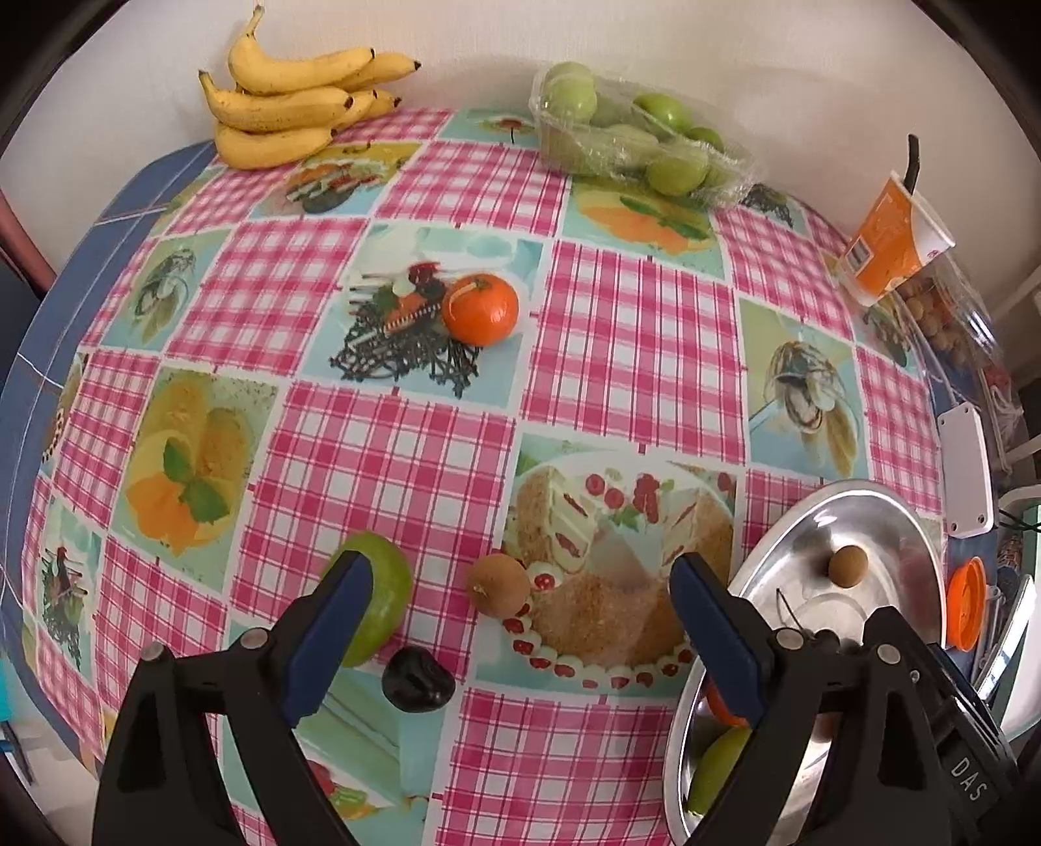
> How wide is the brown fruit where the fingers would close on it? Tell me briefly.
It measures about 2.6 centimetres.
